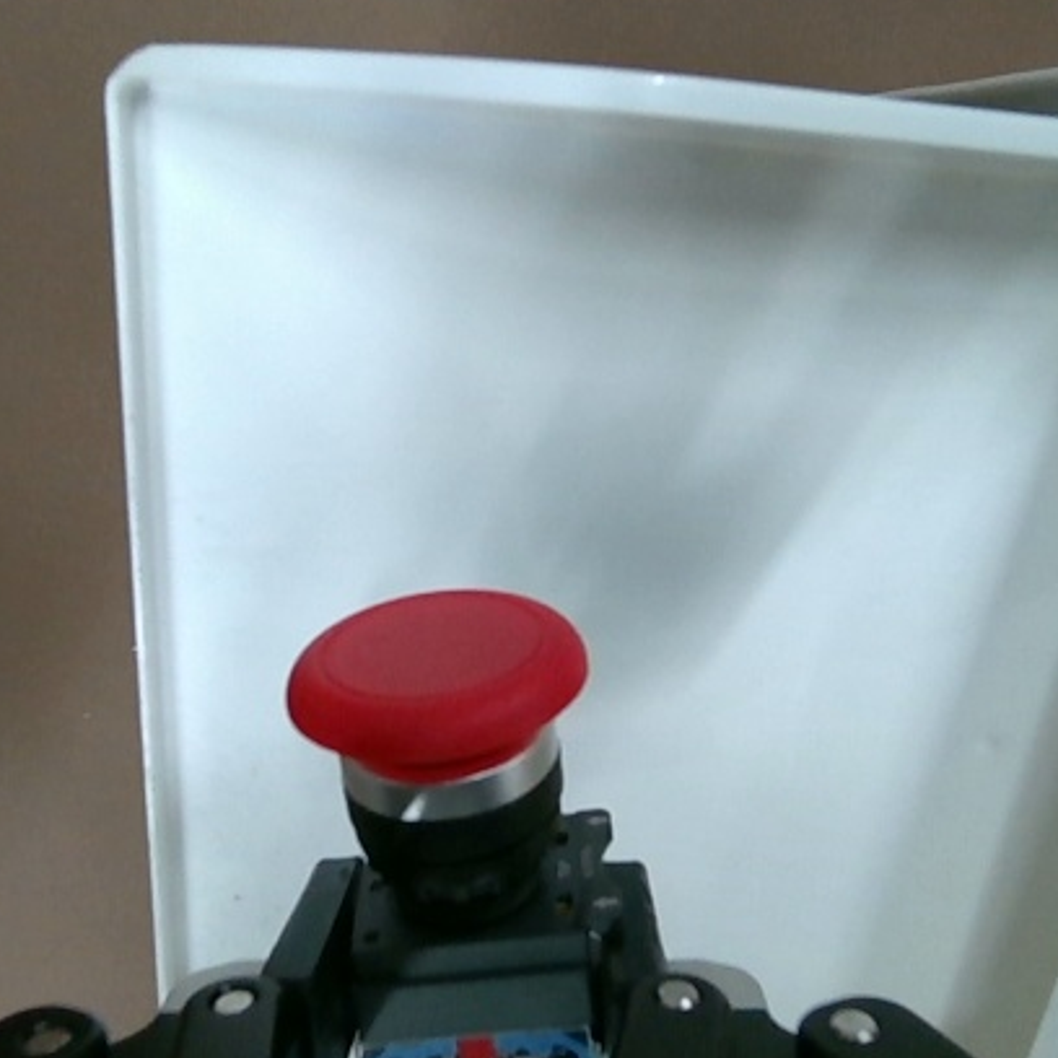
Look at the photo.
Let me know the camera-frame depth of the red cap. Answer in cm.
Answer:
13.0 cm
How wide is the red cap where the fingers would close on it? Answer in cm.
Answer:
3.8 cm
